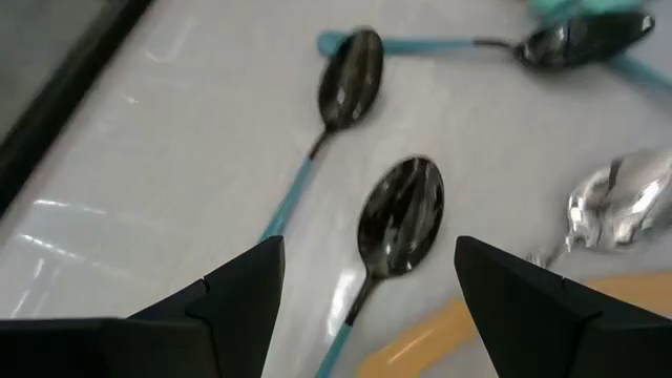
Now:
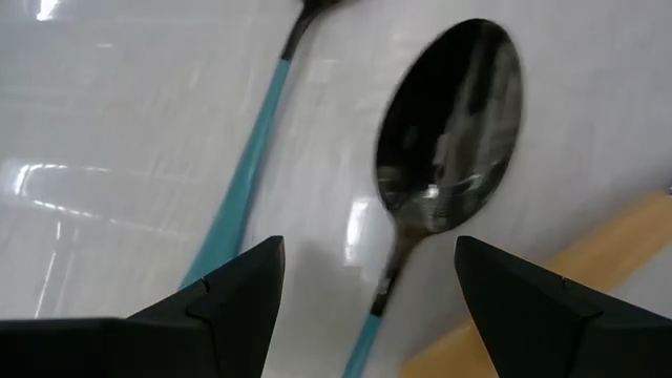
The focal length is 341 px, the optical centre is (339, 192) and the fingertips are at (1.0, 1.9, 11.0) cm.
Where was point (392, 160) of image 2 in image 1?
[368, 229]
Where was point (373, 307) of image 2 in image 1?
[346, 319]
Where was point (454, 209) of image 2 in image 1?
[401, 263]
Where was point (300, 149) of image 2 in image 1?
[311, 217]
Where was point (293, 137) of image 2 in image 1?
[307, 208]
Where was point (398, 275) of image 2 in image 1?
[364, 302]
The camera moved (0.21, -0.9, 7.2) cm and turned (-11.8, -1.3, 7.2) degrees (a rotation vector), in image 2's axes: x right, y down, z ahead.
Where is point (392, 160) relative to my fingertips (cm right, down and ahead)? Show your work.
In image 1: (368, 229)
Lens distortion: small
Corrected for the turn = (368, 229) rotated by (11.8, 1.3, -7.2) degrees = (376, 154)
Disparity in x = 376 - 392 = -16 px
Pixels from centre = 376 - 339 = 37 px
Depth = (focal length × move right - pixels from centre × move ahead) / disparity = (341 × 0.21 - 37 × 7.2) / (-16) = (71.61 - 266.4) / (-16) = -194.79 / (-16) = 12.2 cm
Right of the camera = (x - centre x) × depth / focal length = (392 - 339) × 12.2 / 341 = 1.9 cm
Down from the camera = (y - centre y) × depth / focal length = (160 - 192) × 12.2 / 341 = -1.1 cm
Offset = (right, down, depth) - fingertips = (1.9, -1.1, 12.2) - (1.0, 1.9, 11.0) = (0.9, -3.0, 1.2) cm
Between the fingers? no
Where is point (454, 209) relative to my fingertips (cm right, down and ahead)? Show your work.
In image 1: (401, 263)
Lens distortion: small
Corrected for the turn = (401, 263) rotated by (11.8, 1.3, -7.2) degrees = (412, 183)
Disparity in x = 412 - 454 = -42 px
Pixels from centre = 412 - 339 = 73 px
Depth = (focal length × move right - pixels from centre × move ahead) / disparity = (341 × 0.21 - 73 × 7.2) / (-42) = (71.61 - 525.6) / (-42) = -453.99 / (-42) = 10.8 cm
Right of the camera = (x - centre x) × depth / focal length = (454 - 339) × 10.8 / 341 = 3.6 cm
Down from the camera = (y - centre y) × depth / focal length = (209 - 192) × 10.8 / 341 = 0.5 cm
Offset = (right, down, depth) - fingertips = (3.6, 0.5, 10.8) - (1.0, 1.9, 11.0) = (2.6, -1.4, -0.2) cm
Between the fingers? maybe
